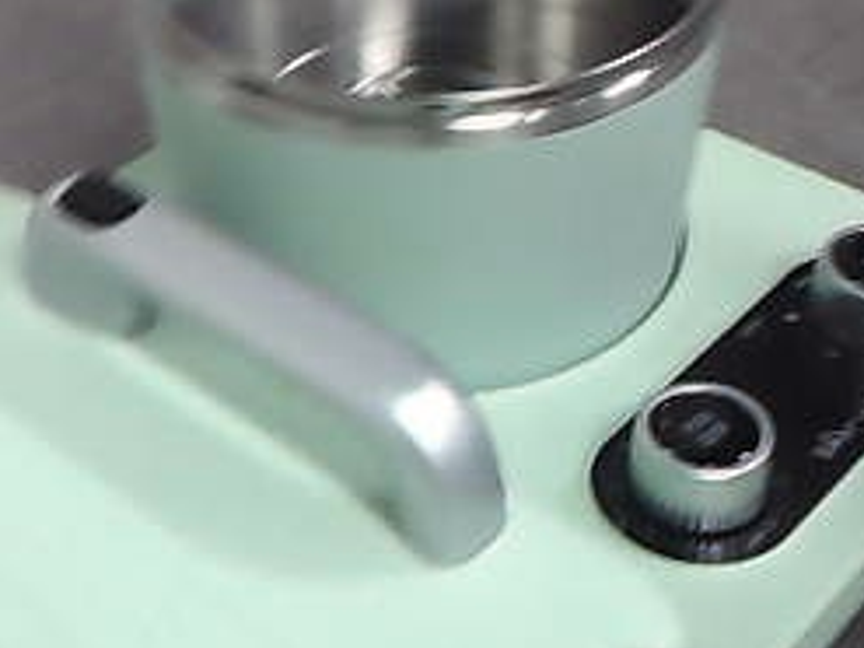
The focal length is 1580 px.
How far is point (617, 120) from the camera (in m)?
0.383
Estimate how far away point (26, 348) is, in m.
0.405
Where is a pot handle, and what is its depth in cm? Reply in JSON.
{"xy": [120, 260], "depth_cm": 37.4}
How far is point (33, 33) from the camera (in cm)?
68.5
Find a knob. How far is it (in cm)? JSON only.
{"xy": [704, 436], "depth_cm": 38.3}
